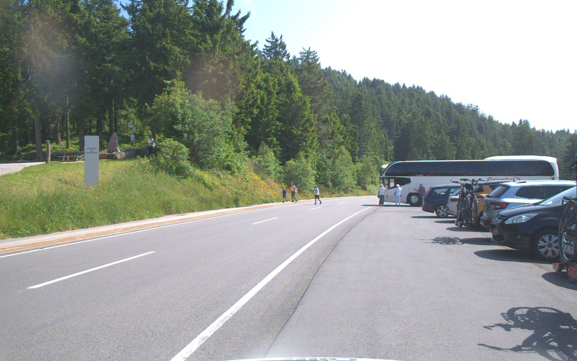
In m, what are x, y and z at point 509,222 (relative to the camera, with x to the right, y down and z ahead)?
(4.48, 0.89, 10.06)

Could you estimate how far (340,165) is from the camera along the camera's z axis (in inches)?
3106

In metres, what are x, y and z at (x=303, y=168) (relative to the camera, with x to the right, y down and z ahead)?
(1.24, -1.11, 58.39)

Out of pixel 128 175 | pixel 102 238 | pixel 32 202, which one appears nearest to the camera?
pixel 102 238

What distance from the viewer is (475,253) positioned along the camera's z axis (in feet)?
33.7

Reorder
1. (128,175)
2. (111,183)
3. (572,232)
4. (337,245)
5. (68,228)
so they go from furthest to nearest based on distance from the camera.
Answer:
1. (128,175)
2. (111,183)
3. (68,228)
4. (337,245)
5. (572,232)

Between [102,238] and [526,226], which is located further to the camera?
[102,238]

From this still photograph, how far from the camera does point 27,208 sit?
16.6 metres

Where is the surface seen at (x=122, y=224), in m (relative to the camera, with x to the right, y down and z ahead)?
(-7.22, 1.89, 20.53)

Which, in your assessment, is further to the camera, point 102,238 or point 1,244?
point 102,238

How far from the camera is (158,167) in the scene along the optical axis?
3221cm

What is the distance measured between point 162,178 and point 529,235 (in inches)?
936

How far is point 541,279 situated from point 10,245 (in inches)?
478

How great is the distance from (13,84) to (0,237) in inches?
1476

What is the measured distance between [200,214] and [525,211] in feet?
58.5

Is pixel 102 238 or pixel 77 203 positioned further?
pixel 77 203

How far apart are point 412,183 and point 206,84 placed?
20.6m

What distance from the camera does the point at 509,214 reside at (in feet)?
33.0

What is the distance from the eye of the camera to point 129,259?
10164 millimetres

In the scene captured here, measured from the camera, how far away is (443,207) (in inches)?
893

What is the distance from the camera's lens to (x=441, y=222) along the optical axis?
19193 millimetres

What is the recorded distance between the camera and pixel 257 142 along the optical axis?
6380cm

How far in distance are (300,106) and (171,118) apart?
98.3ft
